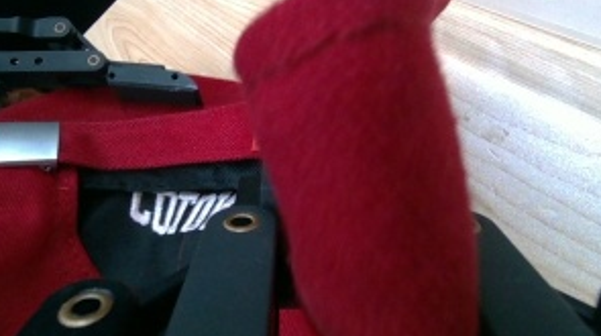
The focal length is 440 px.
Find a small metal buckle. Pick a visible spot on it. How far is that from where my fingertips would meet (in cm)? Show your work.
Where the fingertips would meet: at (325, 164), depth ≈ 11.2 cm
Small metal buckle: at (23, 143), depth ≈ 14.6 cm
Ahead = object depth - fingertip depth = 14.6 - 11.2 = 3.4 cm
Right of the fingertips ≈ -9.8 cm
Down from the fingertips ≈ -0.5 cm
Total distance = √(ahead² + right² + down²) = √(3.4² + (-9.8)² + (-0.5)²) = 10.4 cm
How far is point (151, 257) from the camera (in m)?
0.147
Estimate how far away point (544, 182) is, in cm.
18.9
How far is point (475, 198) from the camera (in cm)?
20.0
